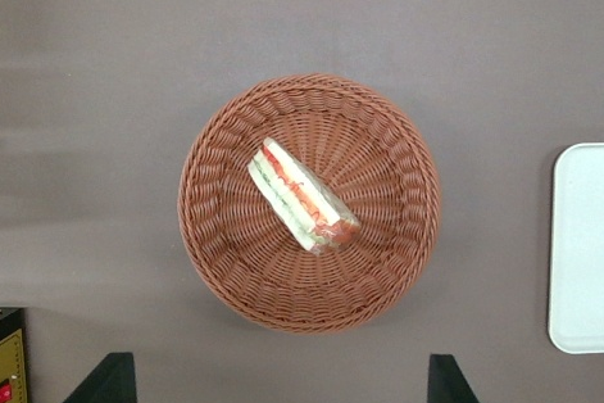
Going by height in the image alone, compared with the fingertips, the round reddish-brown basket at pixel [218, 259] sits higher.
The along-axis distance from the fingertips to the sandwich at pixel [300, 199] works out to 352 mm.
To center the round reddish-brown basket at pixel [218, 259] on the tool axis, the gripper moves 109 mm to the left and 86 mm down.
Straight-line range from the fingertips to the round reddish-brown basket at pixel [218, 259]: 439 mm.
